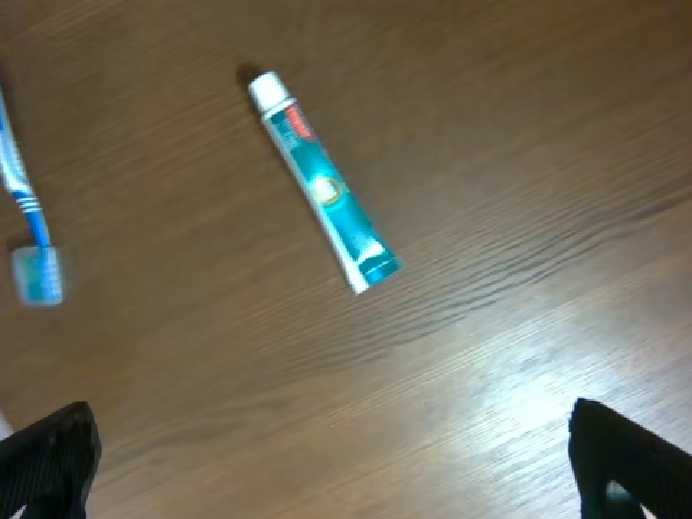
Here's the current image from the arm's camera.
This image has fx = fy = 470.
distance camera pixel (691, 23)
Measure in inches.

approx. 12.6 inches

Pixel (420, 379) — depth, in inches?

approx. 13.0 inches

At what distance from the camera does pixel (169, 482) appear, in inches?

approx. 12.6 inches

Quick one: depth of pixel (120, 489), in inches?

approx. 12.4 inches

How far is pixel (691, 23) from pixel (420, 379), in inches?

approx. 11.8 inches

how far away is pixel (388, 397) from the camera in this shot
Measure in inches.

approx. 13.0 inches

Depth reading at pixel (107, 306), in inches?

approx. 11.7 inches

